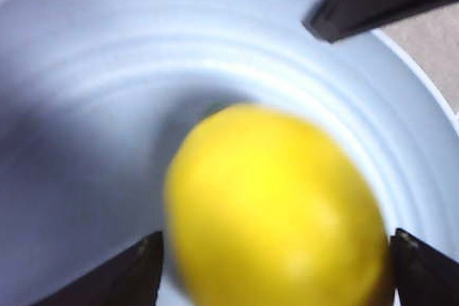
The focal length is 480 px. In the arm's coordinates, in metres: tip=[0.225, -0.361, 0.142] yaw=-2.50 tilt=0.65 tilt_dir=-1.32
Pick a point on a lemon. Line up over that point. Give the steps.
Lemon: at (277, 243)
Spot straight below the gripper: (278, 246)
Gap right in the image ≈ -0.005 m
Gap up in the image ≈ 0.000 m
Image right, in the arm's axes = (cos(yaw), sin(yaw)) = (cos(-2.50), sin(-2.50)) = (-0.801, -0.598)
Image up, in the arm's axes = (-sin(yaw), cos(yaw)) = (0.598, -0.801)
Move = gap right * image right + gap up * image up = -0.005 * (-0.801, -0.598) + 0.000 * (0.598, -0.801) = (0.004, 0.003) m
Goal = tip + move = (0.225, -0.361) + (0.004, 0.003) = (0.229, -0.358) m
Length of the move = sqrt(0.004^2 + 0.003^2) = 0.005 m
Lined up already (within 0.02 m)? 0.005 < 0.02, so yes
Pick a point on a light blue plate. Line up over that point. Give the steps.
Light blue plate: at (36, 106)
Spot straight below the gripper: (278, 246)
Gap right in the image ≈ -0.078 m
Gap up in the image ≈ 0.057 m
Image right, in the arm's axes = (cos(yaw), sin(yaw)) = (cos(-2.50), sin(-2.50)) = (-0.801, -0.598)
Image up, in the arm's axes = (-sin(yaw), cos(yaw)) = (0.598, -0.801)
Move = gap right * image right + gap up * image up = -0.078 * (-0.801, -0.598) + 0.057 * (0.598, -0.801) = (0.097, 0.001) m
Goal = tip + move = (0.225, -0.361) + (0.097, 0.001) = (0.322, -0.360) m
Length of the move = sqrt(0.097^2 + 0.001^2) = 0.097 m
Lined up already (within 0.02 m)? 0.097 >= 0.02, so no
